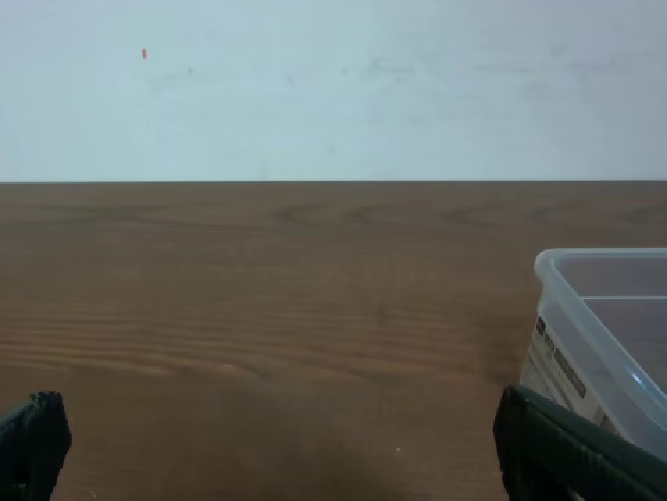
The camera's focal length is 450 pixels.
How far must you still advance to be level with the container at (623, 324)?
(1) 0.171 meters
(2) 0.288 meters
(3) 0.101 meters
(1) 0.171 meters
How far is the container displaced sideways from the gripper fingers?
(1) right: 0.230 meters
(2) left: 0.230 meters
(1) right: 0.230 meters
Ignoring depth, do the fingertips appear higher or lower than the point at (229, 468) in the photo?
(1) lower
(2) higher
(2) higher
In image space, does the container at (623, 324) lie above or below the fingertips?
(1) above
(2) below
(1) above
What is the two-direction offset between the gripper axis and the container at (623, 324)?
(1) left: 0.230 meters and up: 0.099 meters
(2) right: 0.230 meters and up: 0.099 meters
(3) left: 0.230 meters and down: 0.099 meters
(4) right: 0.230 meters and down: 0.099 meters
(4) right: 0.230 meters and down: 0.099 meters
